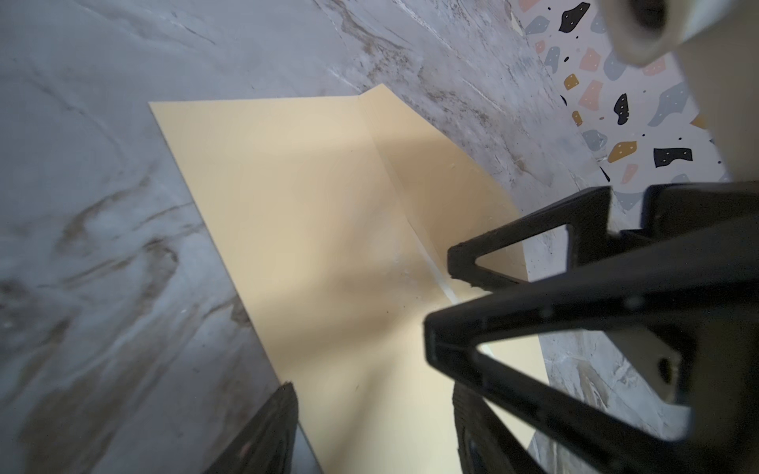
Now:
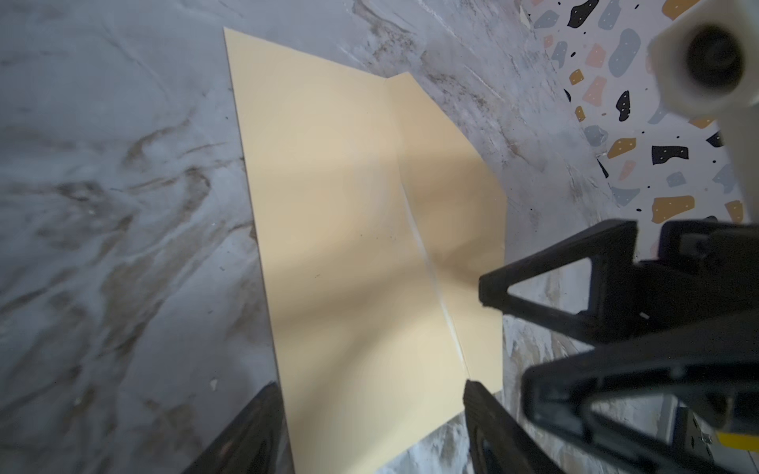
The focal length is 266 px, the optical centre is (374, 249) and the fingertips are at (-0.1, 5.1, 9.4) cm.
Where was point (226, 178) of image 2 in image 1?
[198, 247]
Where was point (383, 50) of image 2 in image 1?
[378, 70]
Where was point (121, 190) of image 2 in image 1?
[54, 286]
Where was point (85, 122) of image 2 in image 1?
[2, 198]
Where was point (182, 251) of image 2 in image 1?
[140, 356]
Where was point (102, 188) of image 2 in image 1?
[26, 287]
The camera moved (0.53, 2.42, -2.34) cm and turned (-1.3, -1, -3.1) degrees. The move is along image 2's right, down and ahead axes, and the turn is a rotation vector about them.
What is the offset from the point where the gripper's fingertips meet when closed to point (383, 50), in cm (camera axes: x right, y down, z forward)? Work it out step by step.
In image 1: (378, 70)
Lens distortion: small, but non-square pixels can throw off triangulation
Estimated depth: about 21.3 cm
Right of the camera: about 0.7 cm
Down from the camera: about -15.0 cm
From the fingertips = (right, down, depth) - fingertips = (0.7, -15.0, 21.3) - (-0.1, 5.1, 9.4) = (0.8, -20.1, 11.9) cm
Between the fingers? no
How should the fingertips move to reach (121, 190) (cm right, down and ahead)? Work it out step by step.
In image 1: (54, 286)
Lens distortion: small
Without the rotation = (54, 286) rotated by (1.3, 1, 3.1) degrees = (64, 262)
Disparity in y = 262 - 190 = 72 px
Pixels from centre = 262 - 249 = 13 px
Depth = (focal length * move down - pixels from centre * move ahead) / disparity = (266 * 2.42 - 13 * (-2.34)) / 72 = (643.72 - (-30.42)) / 72 = 674.14 / 72 = 9.4 cm
Right of the camera = (x - centre x) * depth / focal length = (121 - 374) * 9.4 / 266 = -8.9 cm
Down from the camera = (y - centre y) * depth / focal length = (190 - 249) * 9.4 / 266 = -2.1 cm
From the fingertips = (right, down, depth) - fingertips = (-8.9, -2.1, 9.4) - (-0.1, 5.1, 9.4) = (-8.8, -7.2, 0.0) cm
Between the fingers? no
